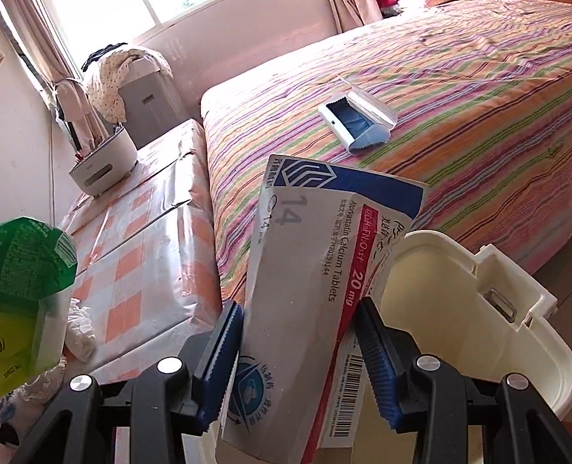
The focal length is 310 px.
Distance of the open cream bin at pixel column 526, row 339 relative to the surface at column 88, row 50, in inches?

I get 120 in.

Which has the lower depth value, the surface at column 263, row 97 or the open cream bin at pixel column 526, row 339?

The open cream bin at pixel column 526, row 339 is nearer the lens.

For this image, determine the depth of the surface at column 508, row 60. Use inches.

It's 16 in away.

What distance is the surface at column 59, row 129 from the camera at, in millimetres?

It's 1330 mm away.

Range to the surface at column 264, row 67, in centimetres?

Depth: 124 cm.

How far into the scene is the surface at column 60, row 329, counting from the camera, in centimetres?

It's 16 cm away.

